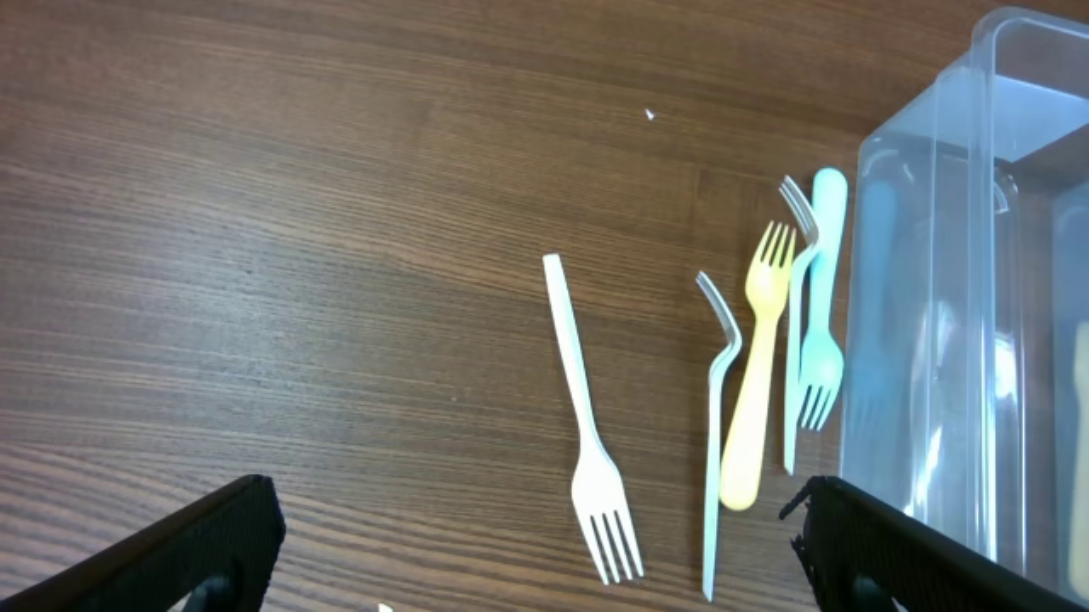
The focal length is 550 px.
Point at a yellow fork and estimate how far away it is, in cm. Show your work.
Pixel: (769, 271)
Endpoints: (733, 509), (776, 223)
Apparent size = sqrt((776 - 733)^2 + (509 - 223)^2) = 289 px
True size ≈ 16.6 cm
Distance from the camera = focal length * true size / apparent size = 550 * 16.6 / 289 = 31.6 cm
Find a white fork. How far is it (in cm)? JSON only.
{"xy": [599, 498], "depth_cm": 27.8}
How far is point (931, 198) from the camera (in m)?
0.283
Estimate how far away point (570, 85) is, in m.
0.333
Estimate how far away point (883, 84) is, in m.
0.365
